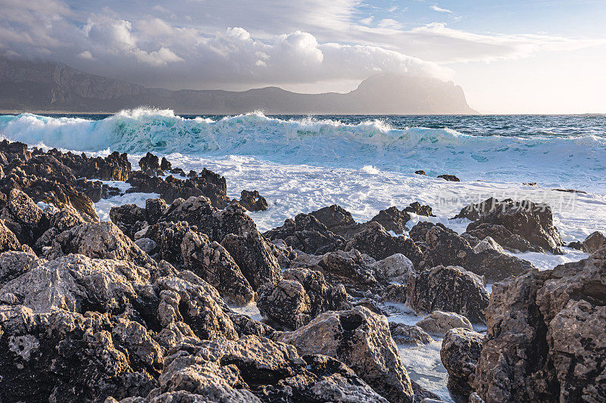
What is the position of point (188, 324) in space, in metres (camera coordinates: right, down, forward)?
(-0.70, 0.76, 2.65)

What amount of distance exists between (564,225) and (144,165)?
1434 centimetres

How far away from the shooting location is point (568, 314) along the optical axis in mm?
1886

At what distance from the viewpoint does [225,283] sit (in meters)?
4.34

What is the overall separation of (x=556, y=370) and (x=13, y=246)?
4534mm

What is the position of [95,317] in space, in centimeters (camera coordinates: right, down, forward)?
(-109, 61, 226)

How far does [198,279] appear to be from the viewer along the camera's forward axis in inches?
136

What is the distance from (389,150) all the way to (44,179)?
23.0m

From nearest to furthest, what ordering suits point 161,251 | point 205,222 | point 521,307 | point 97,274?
point 521,307
point 97,274
point 161,251
point 205,222

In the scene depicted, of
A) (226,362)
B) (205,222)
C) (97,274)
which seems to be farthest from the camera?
(205,222)

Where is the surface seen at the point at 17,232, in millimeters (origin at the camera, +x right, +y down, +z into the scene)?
(-3230, 351, 4855)

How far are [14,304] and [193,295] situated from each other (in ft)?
3.26

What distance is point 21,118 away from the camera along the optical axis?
36844 millimetres

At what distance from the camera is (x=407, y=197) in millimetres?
13195

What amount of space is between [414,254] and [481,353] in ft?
15.0

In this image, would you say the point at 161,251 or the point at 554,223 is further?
the point at 554,223

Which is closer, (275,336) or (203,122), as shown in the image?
(275,336)

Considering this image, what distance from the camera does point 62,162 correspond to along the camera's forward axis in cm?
1531

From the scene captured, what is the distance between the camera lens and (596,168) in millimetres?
21656

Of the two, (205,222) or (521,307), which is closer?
(521,307)

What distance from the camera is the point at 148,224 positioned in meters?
6.95

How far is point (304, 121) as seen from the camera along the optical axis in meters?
35.9

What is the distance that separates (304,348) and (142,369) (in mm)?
854
